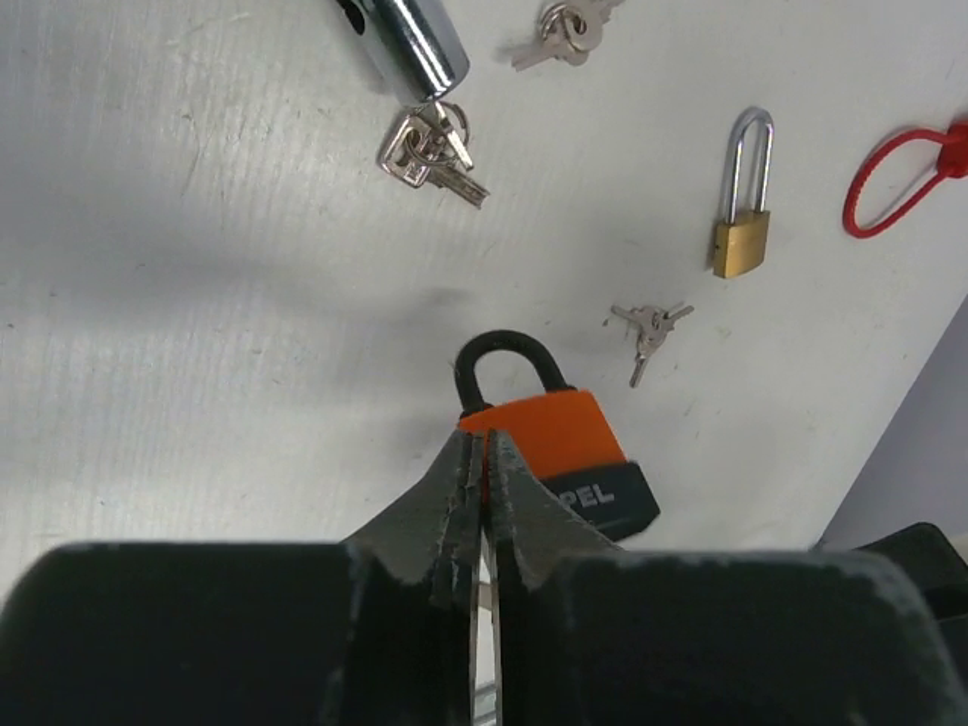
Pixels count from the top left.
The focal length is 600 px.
Is the orange padlock at (560, 430) the wrong answer to 'which is more to the left in this image, the orange padlock at (560, 430) or the brass padlock at (741, 233)?'
A: yes
B: no

B

Which way would a fan aimed from the orange padlock at (560, 430) at the brass padlock at (741, 233) push the air, right or left as seen by the camera?
A: left
B: right

B

With fake shallow focus locked on the nearest part of the scene, which of the brass padlock at (741, 233) or the orange padlock at (560, 430) would look softer?
A: the brass padlock
B: the orange padlock

A

